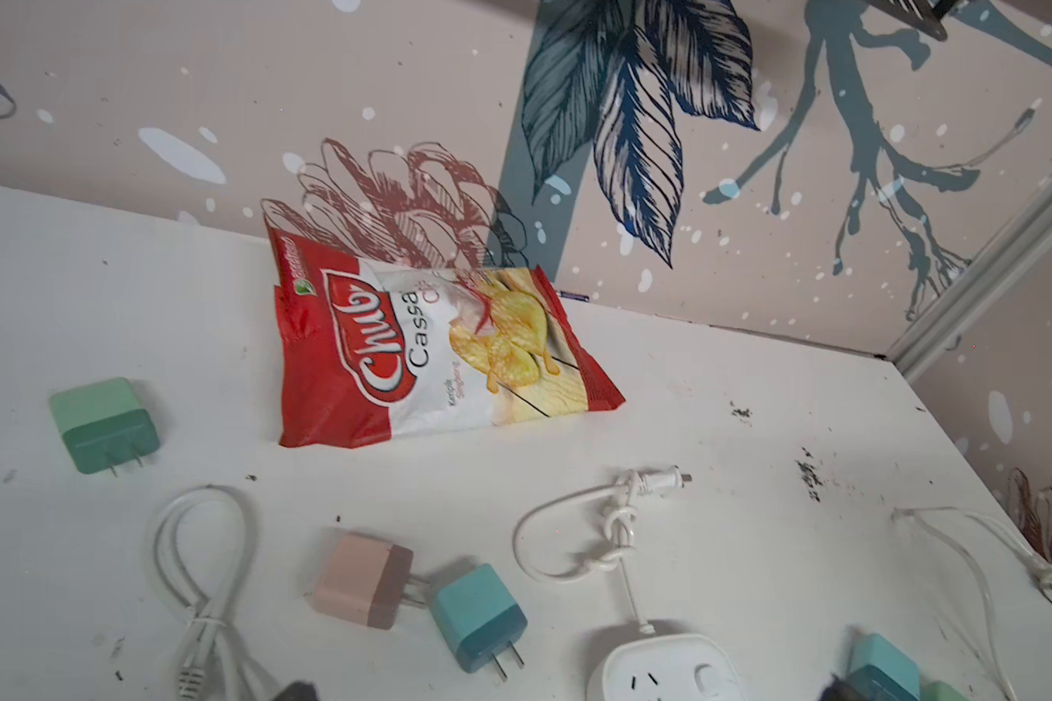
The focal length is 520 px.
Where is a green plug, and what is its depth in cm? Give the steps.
Location: (103, 421)
Edges: (88, 385), (121, 463)
Size in the image = sqrt((121 - 88)^2 + (463 - 385)^2) = 85 px
Actual size ≈ 5.0 cm
Distance = focal length * actual size / size in the image = 520 * 5.0 / 85 = 30.6 cm
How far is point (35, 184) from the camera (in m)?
0.459
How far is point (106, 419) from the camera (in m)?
0.311
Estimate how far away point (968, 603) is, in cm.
49.6
